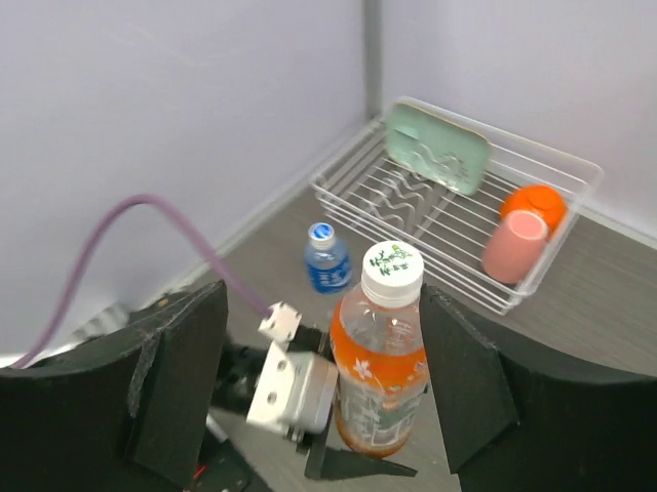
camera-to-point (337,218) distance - 80.1 centimetres.
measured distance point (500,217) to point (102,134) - 67.7 centimetres.
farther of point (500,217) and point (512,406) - Point (500,217).
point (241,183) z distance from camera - 82.1 centimetres.
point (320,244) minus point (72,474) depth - 46.3 centimetres.
